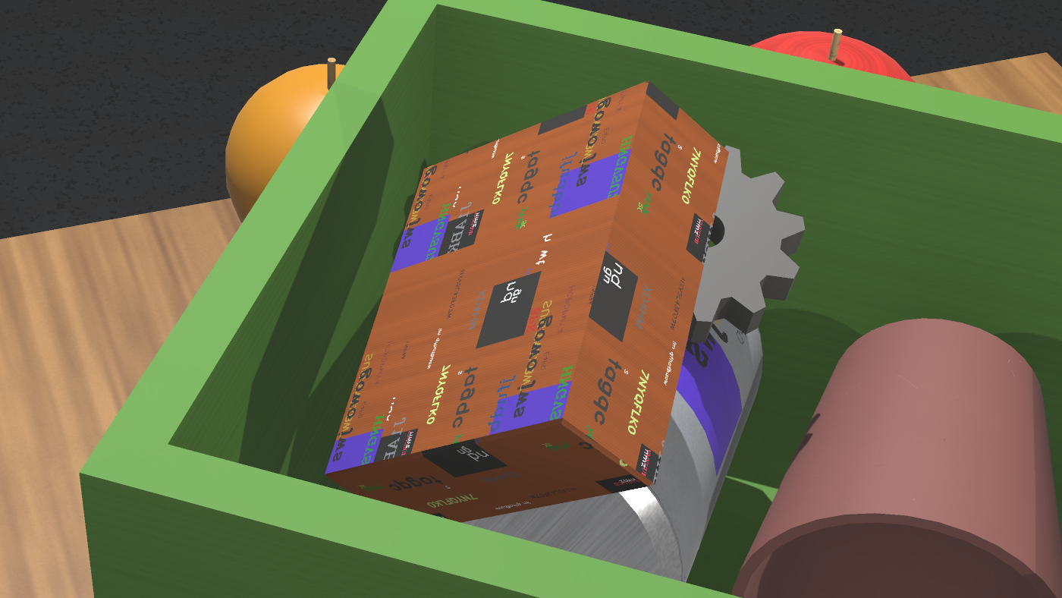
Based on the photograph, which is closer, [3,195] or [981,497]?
[981,497]

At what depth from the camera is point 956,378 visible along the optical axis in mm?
461

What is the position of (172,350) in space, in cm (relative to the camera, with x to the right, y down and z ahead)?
(-7.5, 1.1, 38.3)

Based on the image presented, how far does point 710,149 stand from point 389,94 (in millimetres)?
104

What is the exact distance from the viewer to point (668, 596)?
34.4 cm

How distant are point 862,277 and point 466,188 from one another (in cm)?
14.5

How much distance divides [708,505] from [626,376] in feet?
0.313

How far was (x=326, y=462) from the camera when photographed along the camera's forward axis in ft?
1.621

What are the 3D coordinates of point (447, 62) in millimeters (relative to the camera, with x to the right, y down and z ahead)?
(-23, -65, 503)

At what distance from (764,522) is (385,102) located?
0.142m

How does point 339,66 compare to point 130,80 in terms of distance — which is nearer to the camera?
point 339,66

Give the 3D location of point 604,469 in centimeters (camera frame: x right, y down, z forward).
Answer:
(1.4, 3.3, 35.7)

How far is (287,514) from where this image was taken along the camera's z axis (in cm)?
35.2

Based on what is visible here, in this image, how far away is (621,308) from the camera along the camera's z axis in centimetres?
36.4

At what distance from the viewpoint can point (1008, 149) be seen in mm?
472

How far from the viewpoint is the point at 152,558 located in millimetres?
367

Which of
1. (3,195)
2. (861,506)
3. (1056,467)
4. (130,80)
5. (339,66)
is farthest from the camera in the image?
(130,80)

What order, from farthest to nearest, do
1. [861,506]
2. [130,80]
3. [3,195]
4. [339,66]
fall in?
1. [130,80]
2. [3,195]
3. [339,66]
4. [861,506]

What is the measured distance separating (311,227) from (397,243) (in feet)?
0.291

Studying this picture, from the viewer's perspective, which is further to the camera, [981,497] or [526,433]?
[981,497]

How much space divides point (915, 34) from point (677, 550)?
201.3 centimetres

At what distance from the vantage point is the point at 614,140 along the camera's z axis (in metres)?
0.383

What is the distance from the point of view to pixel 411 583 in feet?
1.145
